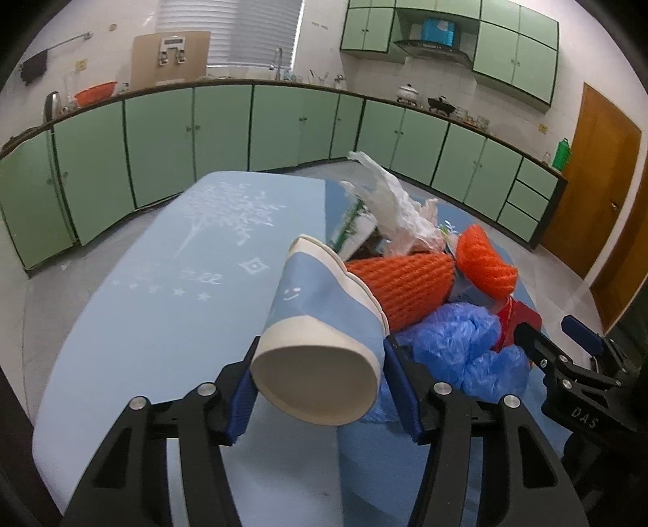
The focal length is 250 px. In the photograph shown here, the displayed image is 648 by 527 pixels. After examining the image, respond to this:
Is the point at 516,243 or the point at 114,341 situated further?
the point at 516,243

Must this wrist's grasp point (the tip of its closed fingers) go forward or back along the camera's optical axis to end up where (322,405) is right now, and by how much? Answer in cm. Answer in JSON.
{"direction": "back", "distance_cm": 4.3}

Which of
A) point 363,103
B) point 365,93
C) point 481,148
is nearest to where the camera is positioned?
point 481,148

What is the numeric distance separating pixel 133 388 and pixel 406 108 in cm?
257.3

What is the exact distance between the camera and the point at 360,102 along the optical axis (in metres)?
2.07

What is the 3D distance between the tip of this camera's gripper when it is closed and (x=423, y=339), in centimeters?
6.7

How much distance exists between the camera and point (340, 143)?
223.5cm

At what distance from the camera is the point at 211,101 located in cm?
112.8

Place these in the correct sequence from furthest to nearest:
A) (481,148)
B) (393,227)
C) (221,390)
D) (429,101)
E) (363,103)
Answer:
1. (363,103)
2. (429,101)
3. (481,148)
4. (393,227)
5. (221,390)

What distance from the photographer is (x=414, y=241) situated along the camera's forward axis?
19.3 cm

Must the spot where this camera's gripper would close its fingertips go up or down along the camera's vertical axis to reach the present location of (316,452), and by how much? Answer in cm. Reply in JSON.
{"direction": "down", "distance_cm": 8.0}

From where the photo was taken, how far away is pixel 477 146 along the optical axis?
5.290 feet

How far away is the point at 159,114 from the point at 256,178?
3.872ft

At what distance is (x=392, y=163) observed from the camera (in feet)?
7.39

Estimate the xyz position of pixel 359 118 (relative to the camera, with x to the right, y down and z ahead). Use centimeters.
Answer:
(36.7, -164.8, 220.3)

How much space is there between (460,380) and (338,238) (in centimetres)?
14.5

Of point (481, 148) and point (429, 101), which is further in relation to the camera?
point (429, 101)

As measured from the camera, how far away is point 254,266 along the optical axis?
0.26 meters

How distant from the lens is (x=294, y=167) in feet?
6.70

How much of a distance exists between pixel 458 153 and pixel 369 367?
232.9cm

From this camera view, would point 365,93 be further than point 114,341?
Yes

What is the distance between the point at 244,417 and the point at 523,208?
2361 mm

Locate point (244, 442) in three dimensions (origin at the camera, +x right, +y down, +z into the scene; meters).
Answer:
(-0.052, 0.108, 0.130)

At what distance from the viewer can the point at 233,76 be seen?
3.811 feet

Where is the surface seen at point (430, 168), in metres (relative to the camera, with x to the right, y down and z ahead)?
(0.995, -1.001, 2.019)

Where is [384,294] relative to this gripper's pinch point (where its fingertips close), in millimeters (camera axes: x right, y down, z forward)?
(43, -22, 42)

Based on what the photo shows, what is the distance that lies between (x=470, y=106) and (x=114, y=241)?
318.7 cm
